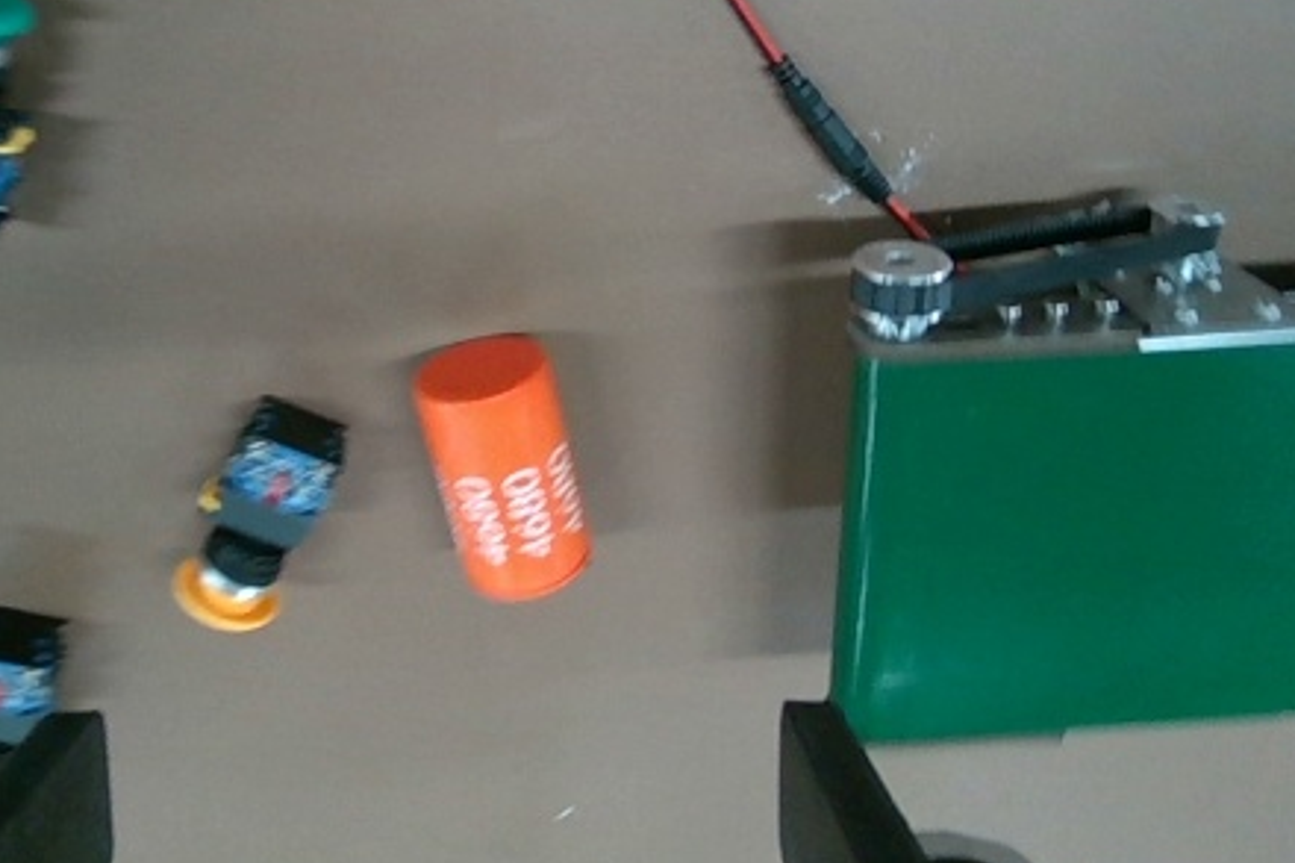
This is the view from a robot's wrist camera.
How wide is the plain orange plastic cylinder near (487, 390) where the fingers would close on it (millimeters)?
about 45 mm
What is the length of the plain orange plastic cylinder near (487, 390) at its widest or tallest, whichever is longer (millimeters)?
about 90 mm
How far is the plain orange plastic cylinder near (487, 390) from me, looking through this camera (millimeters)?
about 366 mm
